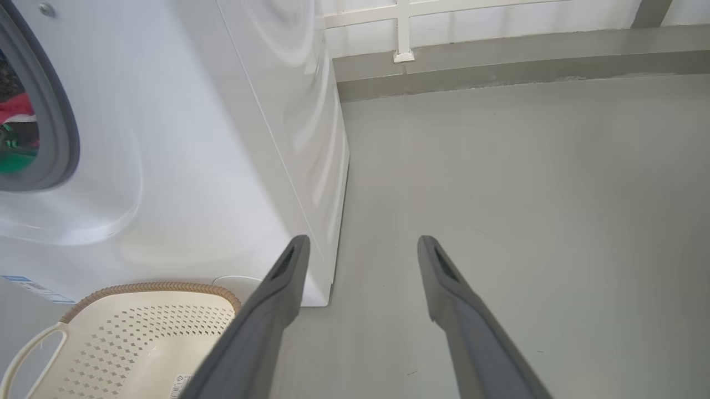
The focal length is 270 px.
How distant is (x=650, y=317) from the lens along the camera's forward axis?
37.6 centimetres

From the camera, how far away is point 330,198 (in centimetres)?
49.0

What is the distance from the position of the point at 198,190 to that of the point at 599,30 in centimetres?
141.9

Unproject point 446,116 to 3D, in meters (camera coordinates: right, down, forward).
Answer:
(0.280, -0.331, 0.826)

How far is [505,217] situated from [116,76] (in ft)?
1.949

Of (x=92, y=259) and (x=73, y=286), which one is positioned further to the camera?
(x=73, y=286)

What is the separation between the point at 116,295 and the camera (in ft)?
1.260

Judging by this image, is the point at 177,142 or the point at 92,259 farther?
the point at 92,259

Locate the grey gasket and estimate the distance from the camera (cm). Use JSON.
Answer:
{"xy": [55, 111], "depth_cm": 21.3}

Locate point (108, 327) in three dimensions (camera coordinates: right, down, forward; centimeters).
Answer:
(-38.4, 16.2, 40.6)

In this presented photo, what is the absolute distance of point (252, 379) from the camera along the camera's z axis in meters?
0.059

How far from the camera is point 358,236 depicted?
0.562 metres

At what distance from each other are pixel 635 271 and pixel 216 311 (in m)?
0.664

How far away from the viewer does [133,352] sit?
17.37 inches

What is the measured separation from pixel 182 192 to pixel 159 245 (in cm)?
11.7

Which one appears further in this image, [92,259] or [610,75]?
[610,75]

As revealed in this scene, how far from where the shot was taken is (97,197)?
0.966 ft

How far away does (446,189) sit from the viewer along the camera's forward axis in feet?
2.020
